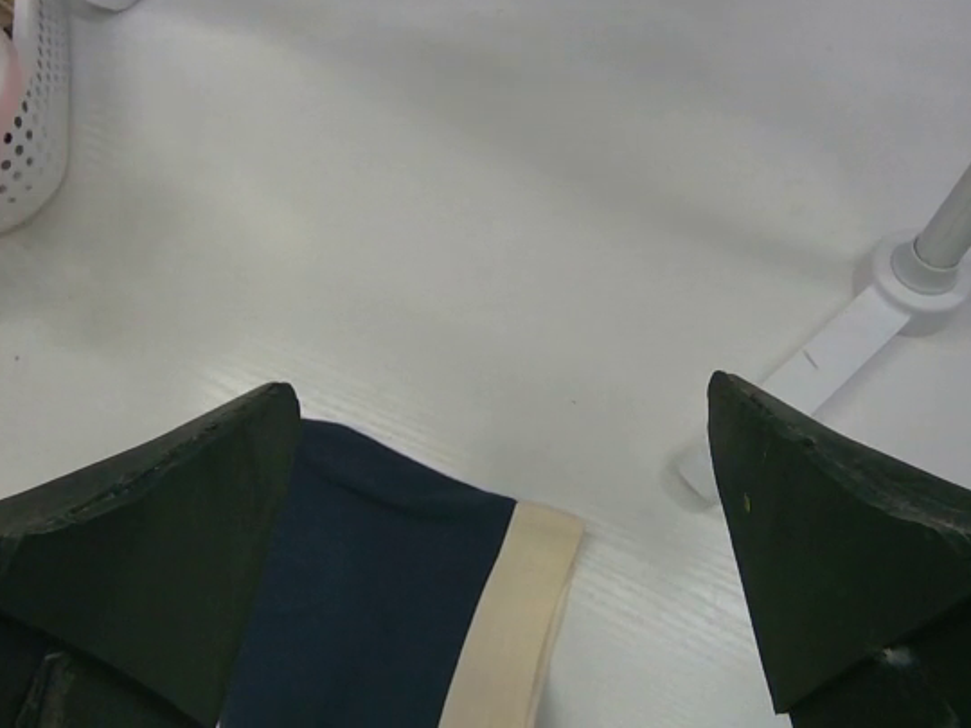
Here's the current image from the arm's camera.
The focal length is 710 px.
**Question:** What distance lies between the white basket at column 31, row 169 and the tips of the gripper, in inches? Format: JSON
**Answer:** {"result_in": 16.5}

